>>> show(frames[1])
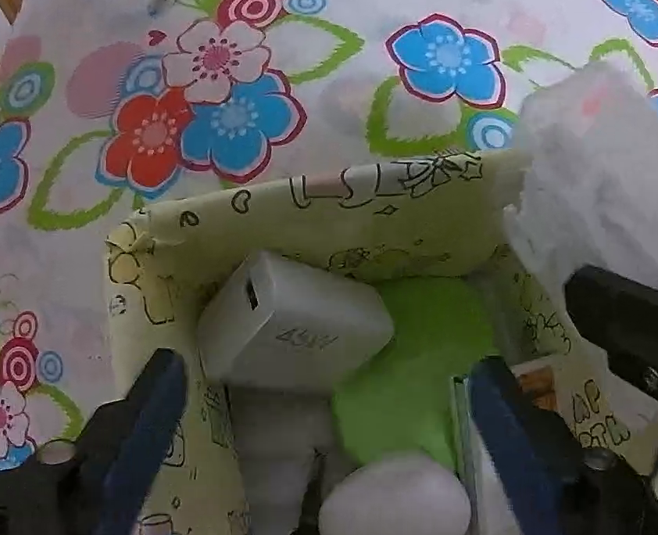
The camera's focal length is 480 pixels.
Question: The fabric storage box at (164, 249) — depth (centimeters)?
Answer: About 13.9cm.

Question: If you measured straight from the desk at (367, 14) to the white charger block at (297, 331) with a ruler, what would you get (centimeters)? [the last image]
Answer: About 24.1cm.

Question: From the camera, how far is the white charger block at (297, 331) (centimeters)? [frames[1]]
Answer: About 15.4cm.

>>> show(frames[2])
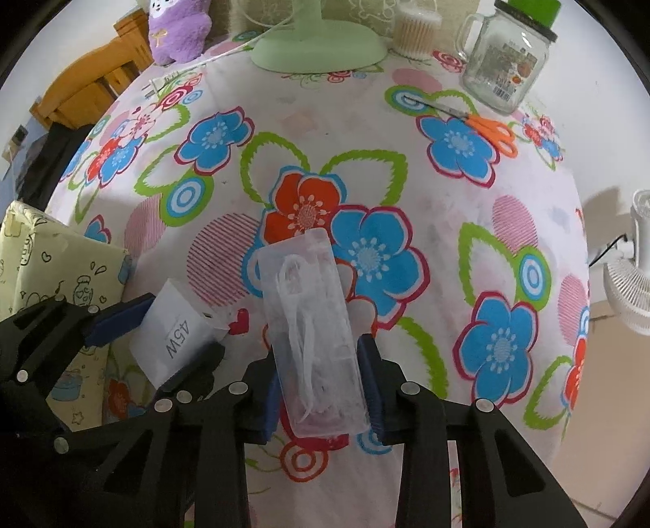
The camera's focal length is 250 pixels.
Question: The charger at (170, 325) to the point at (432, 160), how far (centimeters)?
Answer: About 21.6cm.

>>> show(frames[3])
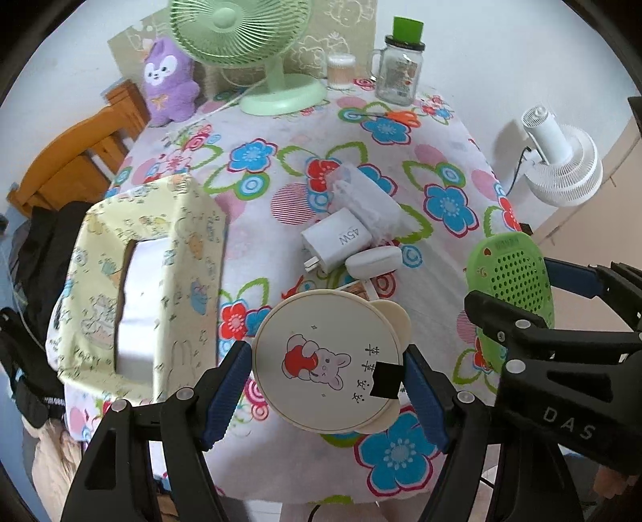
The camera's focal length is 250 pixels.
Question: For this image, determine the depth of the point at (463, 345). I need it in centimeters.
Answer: About 22.0cm.

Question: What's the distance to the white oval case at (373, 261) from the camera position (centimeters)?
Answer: About 21.8cm.

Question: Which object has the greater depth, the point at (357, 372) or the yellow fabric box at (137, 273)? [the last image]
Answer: The yellow fabric box at (137, 273).

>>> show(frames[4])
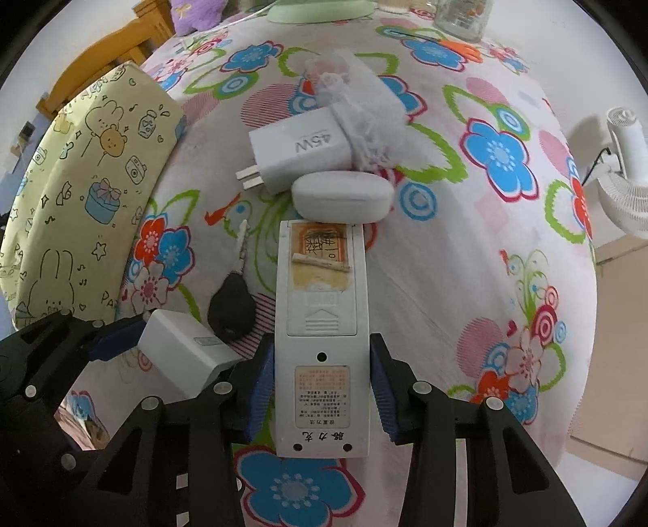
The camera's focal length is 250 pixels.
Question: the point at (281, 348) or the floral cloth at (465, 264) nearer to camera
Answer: The point at (281, 348).

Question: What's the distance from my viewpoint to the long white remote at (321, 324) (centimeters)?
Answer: About 11.2cm.

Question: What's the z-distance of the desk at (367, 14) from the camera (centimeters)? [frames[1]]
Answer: About 29.4cm.

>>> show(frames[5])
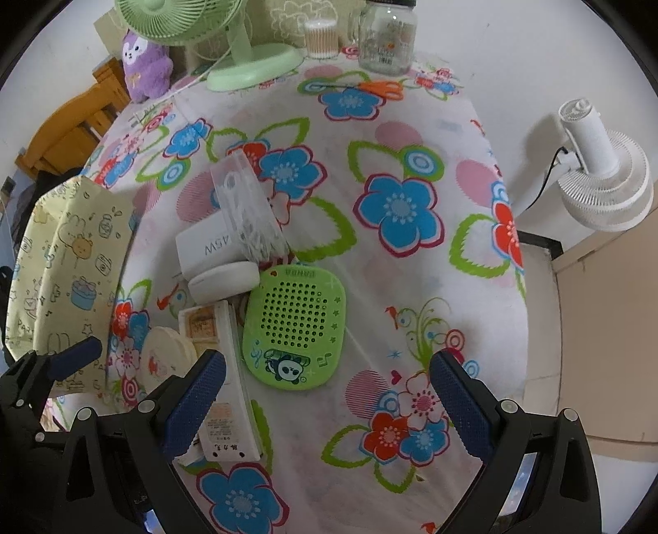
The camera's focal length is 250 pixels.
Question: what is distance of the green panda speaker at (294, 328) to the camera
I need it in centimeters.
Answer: About 17.7cm.

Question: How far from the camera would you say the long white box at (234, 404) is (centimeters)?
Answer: About 15.3cm.

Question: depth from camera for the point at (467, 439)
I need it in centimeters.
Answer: About 6.9cm.

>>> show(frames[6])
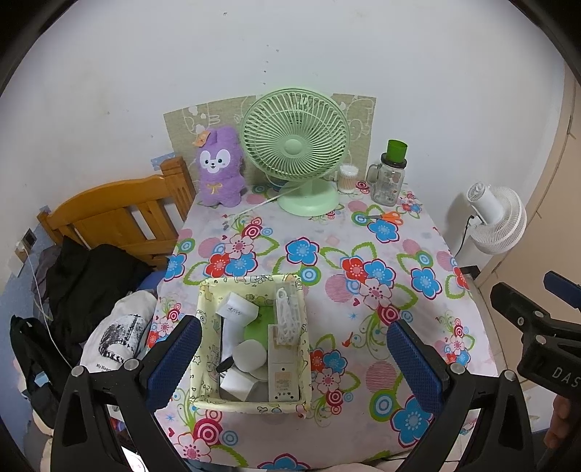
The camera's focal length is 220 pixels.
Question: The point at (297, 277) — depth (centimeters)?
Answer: About 33.5cm.

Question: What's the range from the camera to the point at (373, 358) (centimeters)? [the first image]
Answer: About 19.4cm.

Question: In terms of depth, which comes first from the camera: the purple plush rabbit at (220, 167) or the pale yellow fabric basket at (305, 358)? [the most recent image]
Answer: The pale yellow fabric basket.

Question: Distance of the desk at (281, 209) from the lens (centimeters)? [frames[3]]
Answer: About 28.2cm.

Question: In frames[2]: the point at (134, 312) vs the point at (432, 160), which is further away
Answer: The point at (432, 160).

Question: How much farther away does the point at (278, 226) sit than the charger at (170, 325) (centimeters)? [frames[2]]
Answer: About 4.1cm.

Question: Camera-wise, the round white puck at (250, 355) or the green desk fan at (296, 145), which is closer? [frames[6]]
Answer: The round white puck.

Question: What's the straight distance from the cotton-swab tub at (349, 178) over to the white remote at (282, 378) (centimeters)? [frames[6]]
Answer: About 53.4cm.

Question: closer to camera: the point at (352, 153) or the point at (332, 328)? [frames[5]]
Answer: The point at (332, 328).

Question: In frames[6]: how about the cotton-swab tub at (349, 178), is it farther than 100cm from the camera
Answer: No.

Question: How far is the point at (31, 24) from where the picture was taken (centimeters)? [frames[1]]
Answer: About 29.8cm.

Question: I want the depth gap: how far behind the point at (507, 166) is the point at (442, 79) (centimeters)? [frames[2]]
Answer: About 3.3cm.

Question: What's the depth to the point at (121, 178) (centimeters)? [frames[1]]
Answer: About 25.0cm.

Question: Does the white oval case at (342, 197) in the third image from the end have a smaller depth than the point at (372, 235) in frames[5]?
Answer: Yes.

